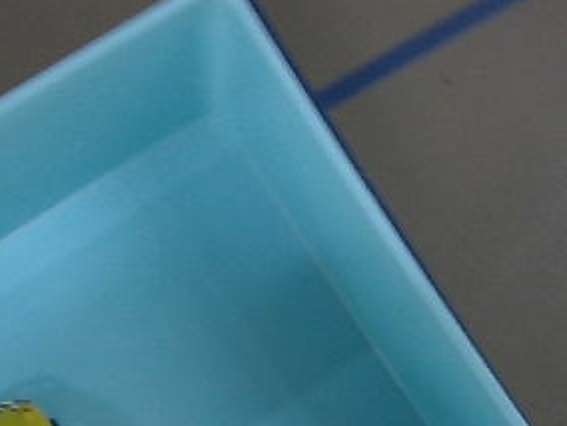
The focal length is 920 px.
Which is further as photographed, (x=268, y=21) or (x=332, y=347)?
(x=268, y=21)

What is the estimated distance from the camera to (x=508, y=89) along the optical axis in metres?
0.41

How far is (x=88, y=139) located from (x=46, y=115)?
3.6cm

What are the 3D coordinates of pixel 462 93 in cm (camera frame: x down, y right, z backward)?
(-5.3, 7.9, -41.3)

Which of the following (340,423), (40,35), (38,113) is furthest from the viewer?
(40,35)

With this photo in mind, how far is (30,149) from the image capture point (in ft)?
1.10

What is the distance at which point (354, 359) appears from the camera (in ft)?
1.25

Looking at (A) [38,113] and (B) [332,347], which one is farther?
(B) [332,347]

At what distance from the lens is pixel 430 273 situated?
15.68 inches

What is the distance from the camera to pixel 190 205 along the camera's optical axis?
39.1 centimetres

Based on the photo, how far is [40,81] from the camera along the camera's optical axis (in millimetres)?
305

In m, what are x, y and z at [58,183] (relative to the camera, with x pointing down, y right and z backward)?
(-0.012, -0.091, -0.373)

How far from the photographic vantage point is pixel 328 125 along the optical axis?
1.330 ft

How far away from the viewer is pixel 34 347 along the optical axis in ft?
1.24

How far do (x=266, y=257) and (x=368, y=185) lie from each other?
0.06 metres

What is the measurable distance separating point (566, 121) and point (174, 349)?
0.20m

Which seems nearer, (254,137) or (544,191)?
(254,137)

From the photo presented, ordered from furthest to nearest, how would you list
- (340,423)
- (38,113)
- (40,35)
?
(40,35) → (340,423) → (38,113)

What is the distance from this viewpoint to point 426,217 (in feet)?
1.32

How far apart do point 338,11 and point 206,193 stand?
0.331ft

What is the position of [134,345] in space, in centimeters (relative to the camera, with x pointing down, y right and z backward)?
(5.5, -6.2, -37.9)

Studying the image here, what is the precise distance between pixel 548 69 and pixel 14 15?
0.24 meters

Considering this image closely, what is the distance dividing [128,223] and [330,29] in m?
0.12
